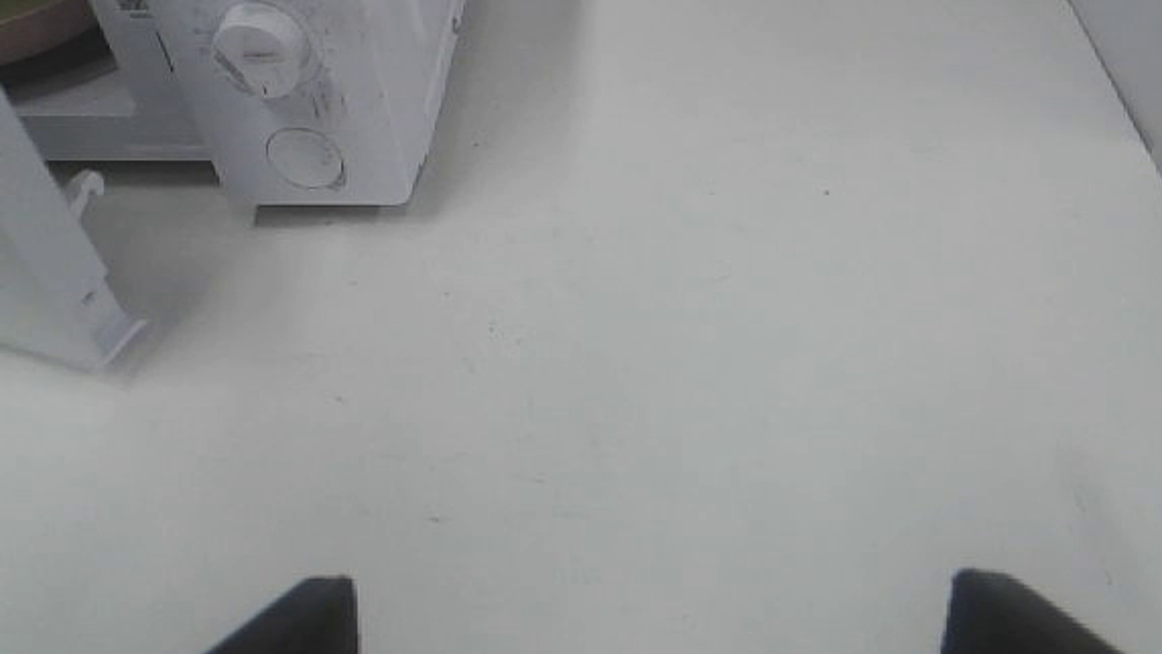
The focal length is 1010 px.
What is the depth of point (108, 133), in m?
0.49
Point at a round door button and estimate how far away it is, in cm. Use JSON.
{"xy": [305, 157], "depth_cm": 49.4}
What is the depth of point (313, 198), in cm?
51.4
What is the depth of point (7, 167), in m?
0.38
